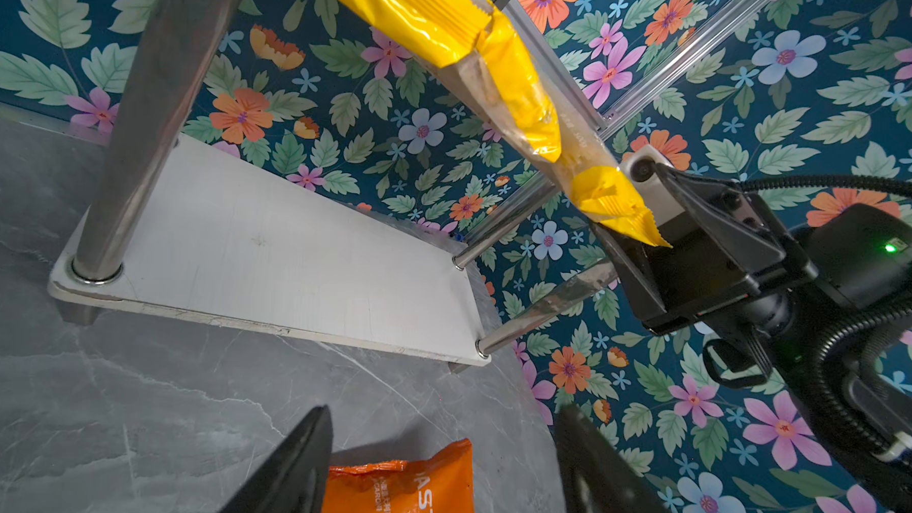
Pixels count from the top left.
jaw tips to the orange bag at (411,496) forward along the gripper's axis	12.6cm
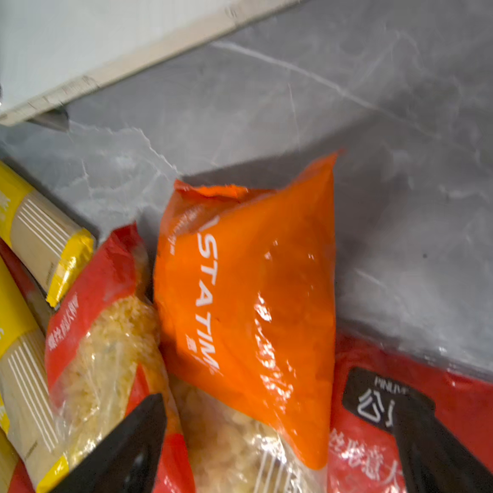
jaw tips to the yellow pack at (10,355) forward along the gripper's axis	16.5cm
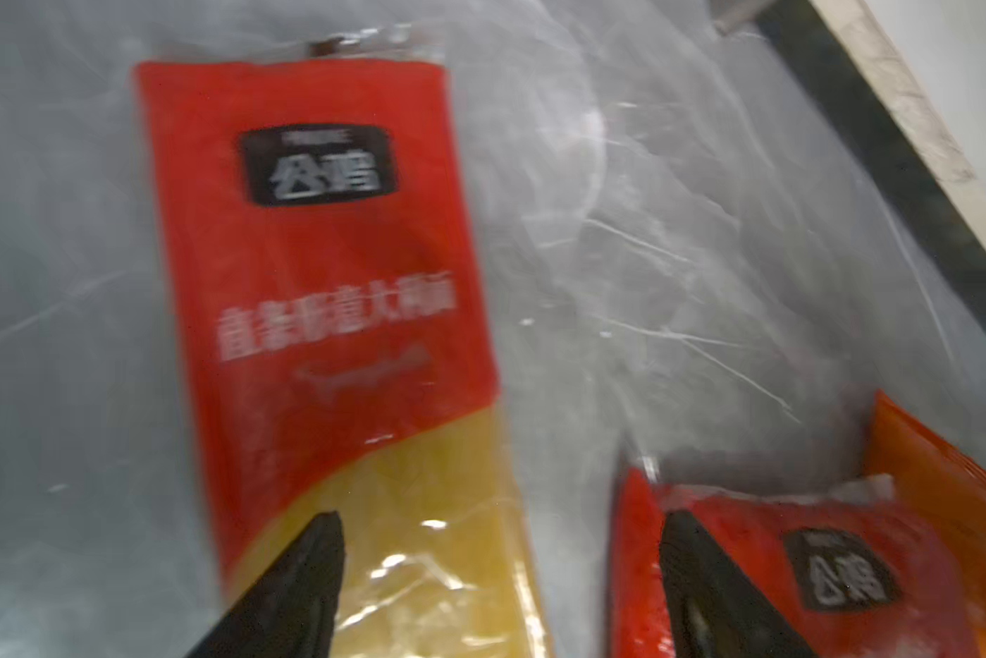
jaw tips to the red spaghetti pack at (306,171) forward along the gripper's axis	6.7cm
